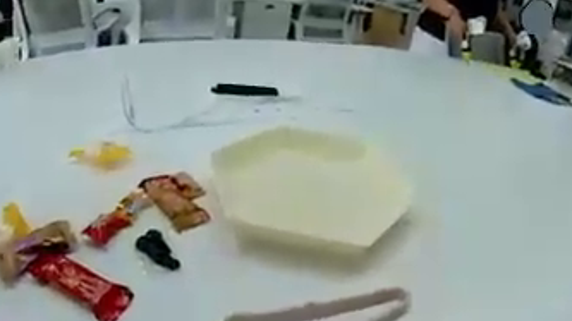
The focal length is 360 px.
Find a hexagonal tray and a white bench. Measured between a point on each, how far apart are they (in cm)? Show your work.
Hexagonal tray: at (306, 187), depth ≈ 39.9 cm
White bench: at (502, 215), depth ≈ 43.1 cm
Difference in the image plane ≈ 24.6 cm
Depth difference = 43.1 - 39.9 = 3.2 cm
Distance = √(difference in the image plane² + depth difference²) = √(24.6² + 3.2²) = 24.8 cm
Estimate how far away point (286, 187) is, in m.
0.392
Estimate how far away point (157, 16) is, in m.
1.440
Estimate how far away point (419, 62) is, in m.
1.152
